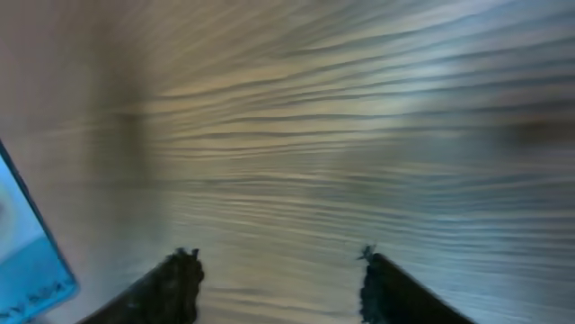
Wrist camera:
proximity winner point x=536, y=127 vs point x=82, y=266: point x=536, y=127
farther target (point x=138, y=130, point x=133, y=15): point x=138, y=130
distance camera to point x=249, y=227: 0.215 m
straight-line distance point x=249, y=227 to point x=194, y=84: 0.111 m
point x=194, y=84 range from camera: 0.208 m
